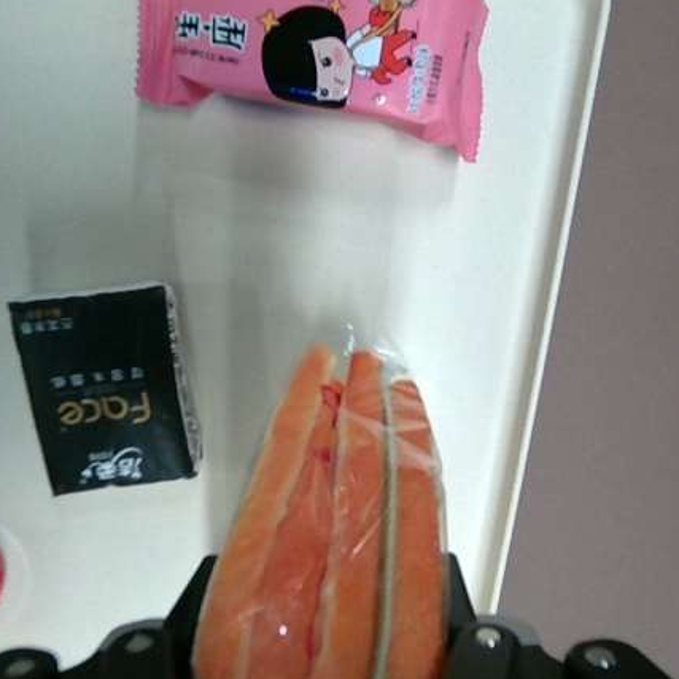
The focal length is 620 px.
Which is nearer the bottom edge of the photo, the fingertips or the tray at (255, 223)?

the fingertips

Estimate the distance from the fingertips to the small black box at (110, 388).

roughly 11.3 cm

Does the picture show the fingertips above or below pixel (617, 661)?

above

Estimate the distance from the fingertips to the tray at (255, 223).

roughly 14.4 cm

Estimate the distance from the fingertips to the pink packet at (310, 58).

roughly 16.0 cm

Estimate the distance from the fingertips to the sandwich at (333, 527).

roughly 3.2 cm

